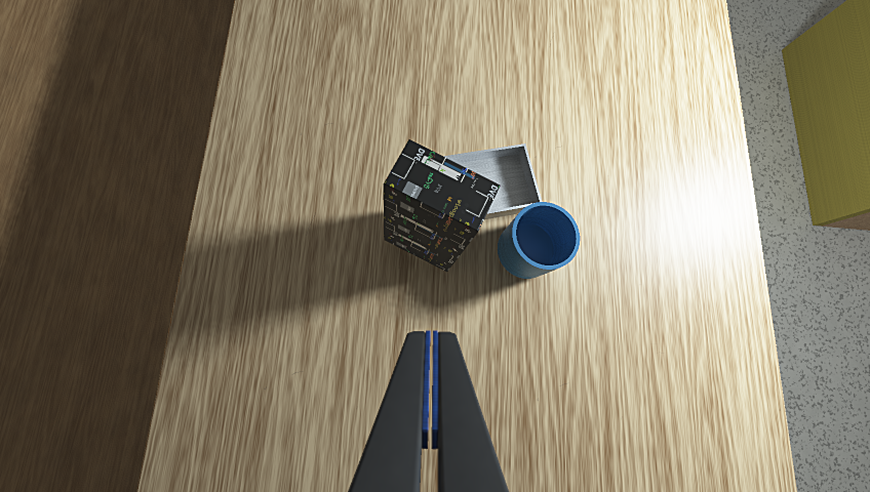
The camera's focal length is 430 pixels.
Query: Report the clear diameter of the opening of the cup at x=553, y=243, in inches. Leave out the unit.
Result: 2.3
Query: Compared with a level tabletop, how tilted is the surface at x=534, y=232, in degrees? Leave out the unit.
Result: 1
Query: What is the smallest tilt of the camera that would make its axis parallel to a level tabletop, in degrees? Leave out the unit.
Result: 75
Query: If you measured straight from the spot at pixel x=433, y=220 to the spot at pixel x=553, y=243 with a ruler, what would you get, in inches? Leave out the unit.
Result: 7.5
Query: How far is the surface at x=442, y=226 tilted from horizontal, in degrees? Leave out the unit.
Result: 90
